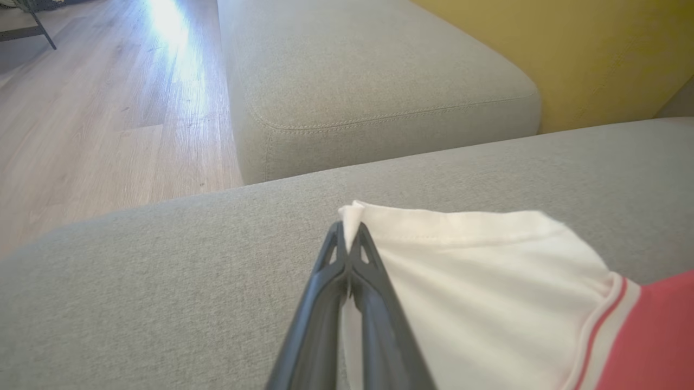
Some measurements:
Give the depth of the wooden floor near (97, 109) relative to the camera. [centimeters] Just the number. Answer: 94.9
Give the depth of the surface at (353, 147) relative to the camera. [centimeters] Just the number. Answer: 38.4
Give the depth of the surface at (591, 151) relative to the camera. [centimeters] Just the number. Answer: 29.2
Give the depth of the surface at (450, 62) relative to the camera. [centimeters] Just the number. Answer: 46.1
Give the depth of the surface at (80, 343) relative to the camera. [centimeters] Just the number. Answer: 14.9
